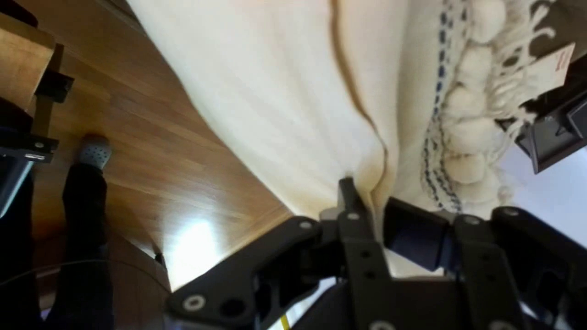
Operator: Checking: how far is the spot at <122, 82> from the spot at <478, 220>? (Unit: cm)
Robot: 149 cm
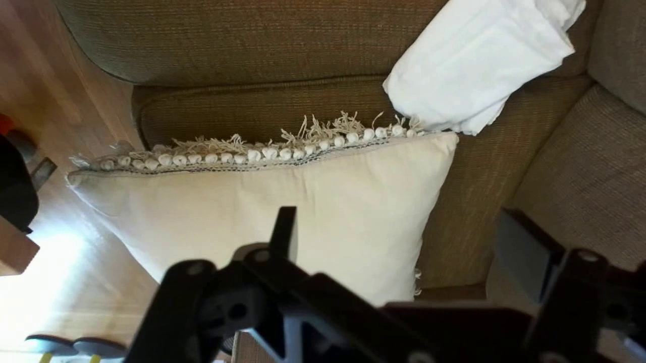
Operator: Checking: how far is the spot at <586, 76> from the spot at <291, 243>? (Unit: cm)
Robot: 48 cm
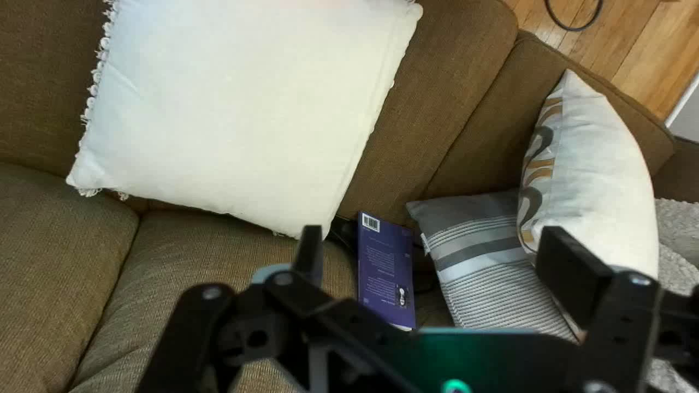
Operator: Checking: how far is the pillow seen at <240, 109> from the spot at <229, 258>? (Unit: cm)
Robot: 27 cm
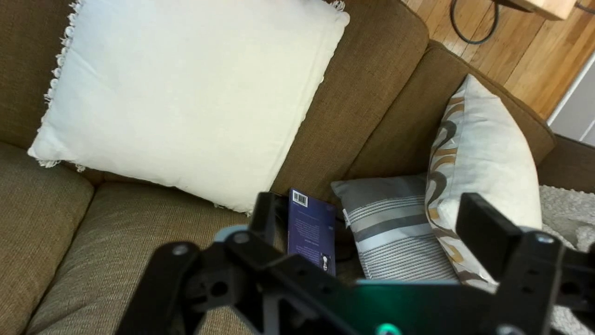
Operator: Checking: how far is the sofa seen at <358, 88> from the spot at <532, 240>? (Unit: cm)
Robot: 72 cm
